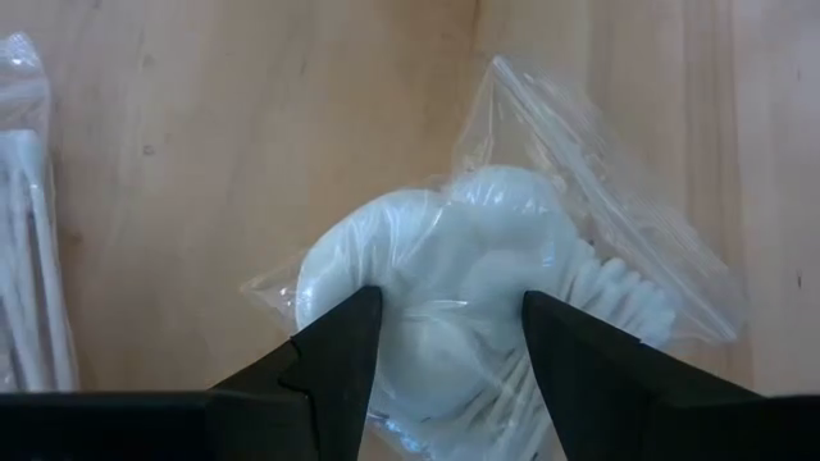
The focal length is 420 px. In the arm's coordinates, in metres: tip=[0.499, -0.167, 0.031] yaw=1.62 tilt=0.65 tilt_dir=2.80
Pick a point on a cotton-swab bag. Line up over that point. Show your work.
Cotton-swab bag: pixel (493, 301)
Going straight down, the gripper lands at: (451, 307)
Offset right in the image ≈ 0.008 m
Offset up in the image ≈ 0.001 m
Image right, in the arm's axes = (cos(yaw), sin(yaw)) = (cos(1.62), sin(1.62)) = (-0.049, 0.999)
Image up, in the arm's axes = (-sin(yaw), cos(yaw)) = (-0.999, -0.049)
Move = offset right * image right + offset up * image up = 0.008 * (-0.049, 0.999) + 0.001 * (-0.999, -0.049) = (-0.001, 0.008) m
Goal = tip + move = (0.499, -0.167) + (-0.001, 0.008) = (0.498, -0.159) m
Distance to move = sqrt((-0.001)^2 + 0.008^2) = 0.008 m
Lined up before the move (within 0.02 m)? 0.008 < 0.02, so yes
